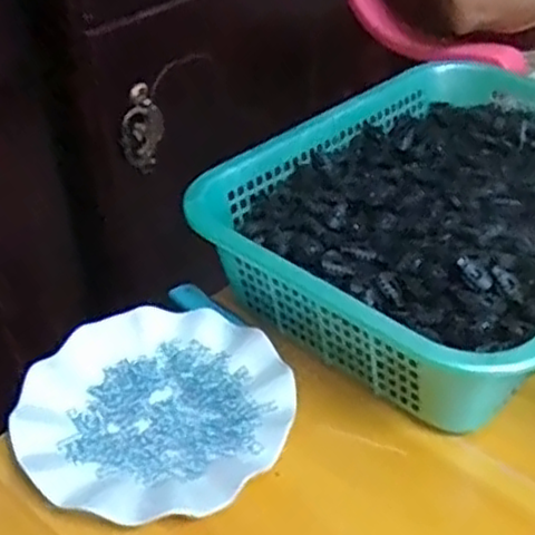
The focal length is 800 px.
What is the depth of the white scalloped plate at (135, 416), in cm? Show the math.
Endpoints: (8, 417), (295, 417)
Physical size ~ 19.8 cm
Size in pixels = 295 - 8 = 287 px
Depth = focal length * physical size / size in pixels = 800 * 19.8 / 287 = 55.2 cm
